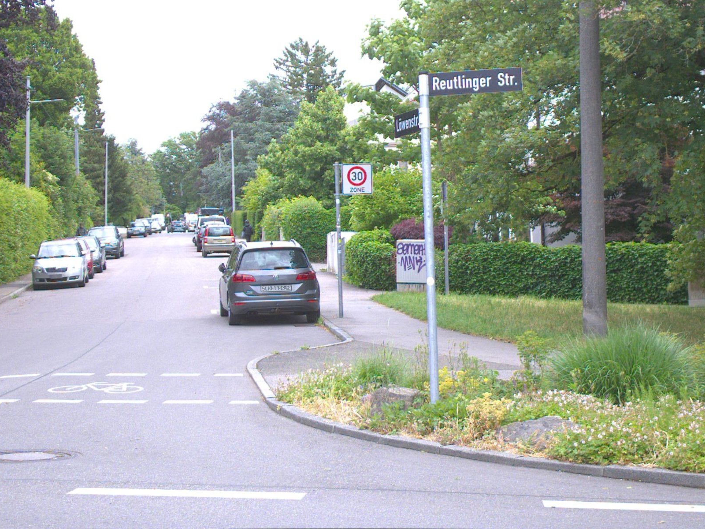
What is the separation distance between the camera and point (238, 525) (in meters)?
8.71

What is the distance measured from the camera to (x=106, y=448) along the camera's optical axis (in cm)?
1249

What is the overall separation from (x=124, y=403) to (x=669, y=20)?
30.9 ft

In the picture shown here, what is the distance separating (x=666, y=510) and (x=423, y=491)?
1.60m

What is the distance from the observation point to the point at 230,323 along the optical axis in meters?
29.6

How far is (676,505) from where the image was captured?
971 cm

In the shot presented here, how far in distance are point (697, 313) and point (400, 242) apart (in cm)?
1357

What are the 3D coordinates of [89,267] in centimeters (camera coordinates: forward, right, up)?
(4763, -832, -10)

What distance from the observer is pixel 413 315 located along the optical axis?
29804 mm

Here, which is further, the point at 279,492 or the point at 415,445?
the point at 415,445

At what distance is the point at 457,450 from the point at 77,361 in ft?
35.9

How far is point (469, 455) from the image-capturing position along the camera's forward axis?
1161 cm

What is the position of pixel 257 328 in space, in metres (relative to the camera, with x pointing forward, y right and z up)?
(28.18, -1.77, -1.19)

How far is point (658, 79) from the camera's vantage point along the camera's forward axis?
25.9m

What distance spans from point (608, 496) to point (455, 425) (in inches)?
93.9

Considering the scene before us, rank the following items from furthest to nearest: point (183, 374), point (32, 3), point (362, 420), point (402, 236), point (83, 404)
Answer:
1. point (402, 236)
2. point (32, 3)
3. point (183, 374)
4. point (83, 404)
5. point (362, 420)

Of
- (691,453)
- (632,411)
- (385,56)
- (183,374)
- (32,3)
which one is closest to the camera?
(691,453)

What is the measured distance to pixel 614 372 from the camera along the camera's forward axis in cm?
1355

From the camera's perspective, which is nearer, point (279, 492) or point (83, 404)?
point (279, 492)

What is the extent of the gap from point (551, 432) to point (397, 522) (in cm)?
311

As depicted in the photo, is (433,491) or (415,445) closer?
(433,491)

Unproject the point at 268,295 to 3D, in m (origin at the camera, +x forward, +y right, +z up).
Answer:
(28.15, -1.57, -0.57)

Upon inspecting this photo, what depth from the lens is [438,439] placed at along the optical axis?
12287mm
